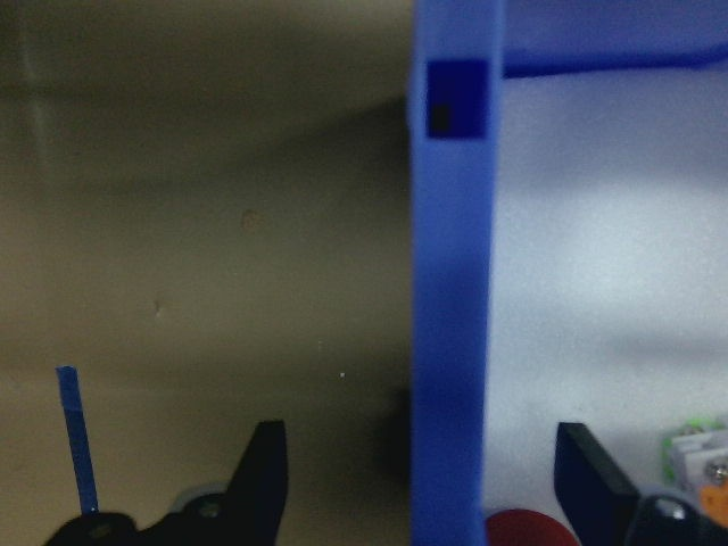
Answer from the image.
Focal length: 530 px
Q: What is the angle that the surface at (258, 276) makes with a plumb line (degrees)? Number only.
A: 90
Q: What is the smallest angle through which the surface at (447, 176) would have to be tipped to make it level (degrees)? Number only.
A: 6
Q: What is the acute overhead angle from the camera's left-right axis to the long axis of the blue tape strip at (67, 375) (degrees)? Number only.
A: 88
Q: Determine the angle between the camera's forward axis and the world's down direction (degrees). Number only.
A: 15
